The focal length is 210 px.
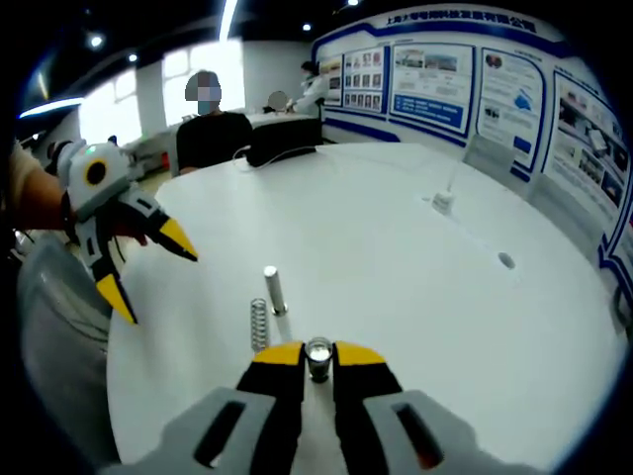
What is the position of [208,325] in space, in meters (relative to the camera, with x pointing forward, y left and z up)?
(0.180, 0.115, -0.083)

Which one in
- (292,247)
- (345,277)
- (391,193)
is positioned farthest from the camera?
(391,193)

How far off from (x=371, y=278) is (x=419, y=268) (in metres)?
0.070

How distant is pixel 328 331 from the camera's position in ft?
0.602

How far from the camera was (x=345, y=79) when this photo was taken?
2.775 metres

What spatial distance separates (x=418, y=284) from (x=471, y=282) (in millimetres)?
85

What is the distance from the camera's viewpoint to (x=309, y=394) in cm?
13.6

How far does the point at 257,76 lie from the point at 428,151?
4.273m

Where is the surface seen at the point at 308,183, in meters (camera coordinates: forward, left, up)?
(0.437, 0.026, 0.132)

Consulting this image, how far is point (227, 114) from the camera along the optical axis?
0.905 metres

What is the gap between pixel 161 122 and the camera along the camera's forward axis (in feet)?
9.008

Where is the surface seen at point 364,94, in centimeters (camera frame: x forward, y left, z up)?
(256.4, -68.9, 232.4)

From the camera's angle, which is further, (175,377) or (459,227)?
(459,227)

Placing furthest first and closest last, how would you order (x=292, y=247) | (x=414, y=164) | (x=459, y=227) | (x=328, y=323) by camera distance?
1. (x=414, y=164)
2. (x=459, y=227)
3. (x=292, y=247)
4. (x=328, y=323)

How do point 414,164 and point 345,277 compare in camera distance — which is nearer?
point 345,277

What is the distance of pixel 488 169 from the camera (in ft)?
4.052

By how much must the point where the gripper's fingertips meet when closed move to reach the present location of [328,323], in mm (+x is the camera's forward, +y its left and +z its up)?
(65, -4, -14)

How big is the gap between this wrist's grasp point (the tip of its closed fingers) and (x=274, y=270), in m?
0.069

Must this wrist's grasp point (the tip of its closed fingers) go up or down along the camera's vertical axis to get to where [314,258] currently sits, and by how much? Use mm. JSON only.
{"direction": "up", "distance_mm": 44}

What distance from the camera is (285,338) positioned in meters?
0.176

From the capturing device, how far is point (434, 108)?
1.675 meters

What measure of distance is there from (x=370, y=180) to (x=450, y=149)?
201.5cm

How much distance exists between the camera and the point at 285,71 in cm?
330.5

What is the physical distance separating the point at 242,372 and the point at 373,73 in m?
3.402

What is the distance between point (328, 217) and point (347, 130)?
3.649 metres

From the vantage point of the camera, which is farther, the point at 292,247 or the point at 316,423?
the point at 292,247

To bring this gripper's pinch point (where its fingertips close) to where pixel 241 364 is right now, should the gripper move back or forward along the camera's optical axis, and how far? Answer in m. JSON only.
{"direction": "forward", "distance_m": 0.027}
